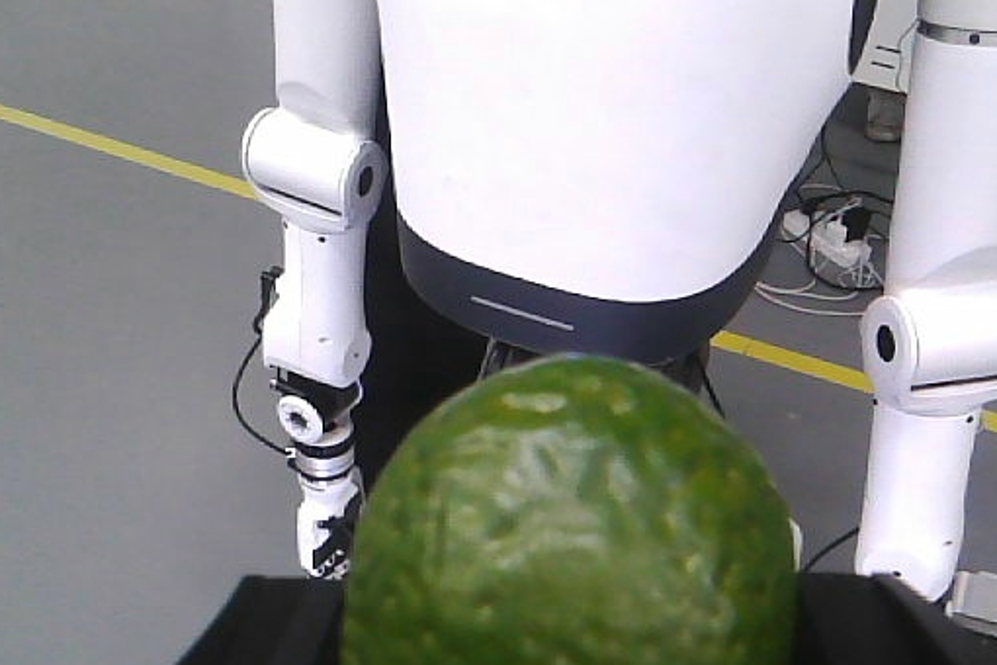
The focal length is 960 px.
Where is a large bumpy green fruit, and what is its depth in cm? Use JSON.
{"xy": [571, 634], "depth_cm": 9.1}
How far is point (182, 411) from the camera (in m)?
1.754
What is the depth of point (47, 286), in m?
2.018
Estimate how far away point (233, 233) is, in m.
2.194
